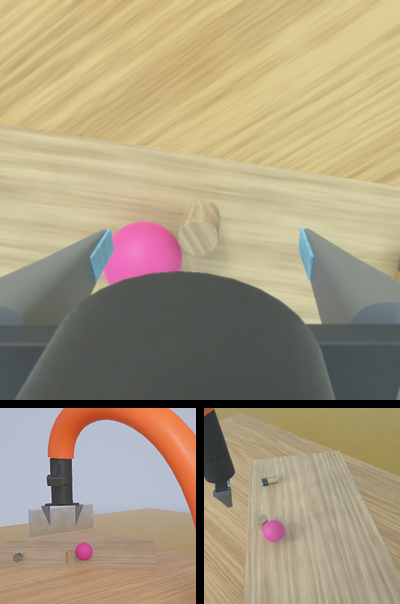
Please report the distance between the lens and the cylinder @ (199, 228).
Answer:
Approx. 24.0 cm
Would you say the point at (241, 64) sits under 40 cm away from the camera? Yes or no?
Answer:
Yes
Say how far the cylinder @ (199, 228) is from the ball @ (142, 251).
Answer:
Approx. 4.0 cm
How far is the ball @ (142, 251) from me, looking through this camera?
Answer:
Approx. 23.7 cm
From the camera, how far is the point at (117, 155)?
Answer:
Approx. 26.2 cm
